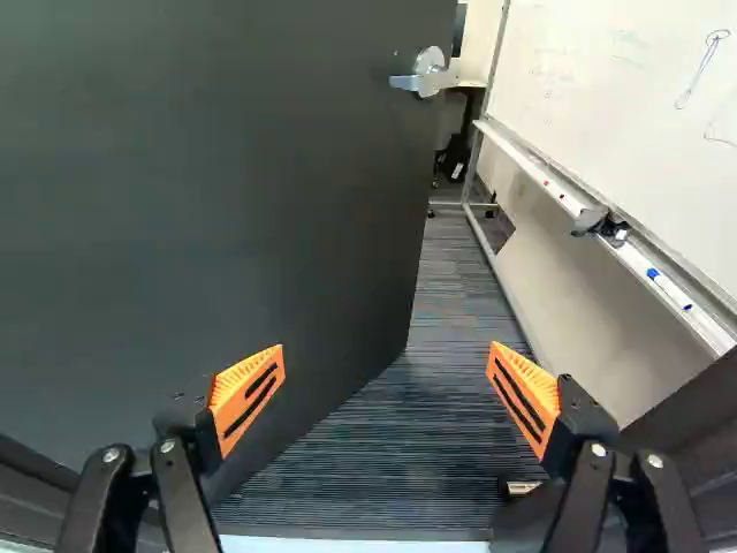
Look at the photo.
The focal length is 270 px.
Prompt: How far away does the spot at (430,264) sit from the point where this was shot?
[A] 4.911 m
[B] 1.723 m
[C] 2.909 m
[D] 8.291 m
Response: [B]

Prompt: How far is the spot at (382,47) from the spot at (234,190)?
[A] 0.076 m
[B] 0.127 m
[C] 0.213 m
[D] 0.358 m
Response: [D]

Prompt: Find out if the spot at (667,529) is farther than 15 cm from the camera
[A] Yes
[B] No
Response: [B]

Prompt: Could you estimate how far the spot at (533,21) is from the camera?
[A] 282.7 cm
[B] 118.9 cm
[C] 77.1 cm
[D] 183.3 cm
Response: [B]

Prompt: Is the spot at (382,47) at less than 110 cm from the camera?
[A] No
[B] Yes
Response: [B]

